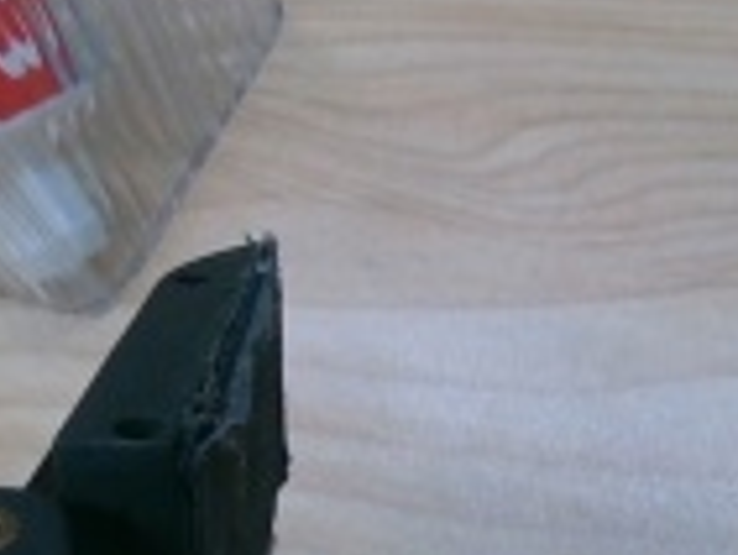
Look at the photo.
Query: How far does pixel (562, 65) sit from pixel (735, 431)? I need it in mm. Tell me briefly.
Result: 79 millimeters or so.
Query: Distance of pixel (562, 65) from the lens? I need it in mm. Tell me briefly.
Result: About 211 millimeters from the camera.
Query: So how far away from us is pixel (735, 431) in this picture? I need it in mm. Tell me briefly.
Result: 166 millimeters or so.
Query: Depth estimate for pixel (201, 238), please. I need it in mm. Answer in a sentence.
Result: It's about 206 millimeters away.
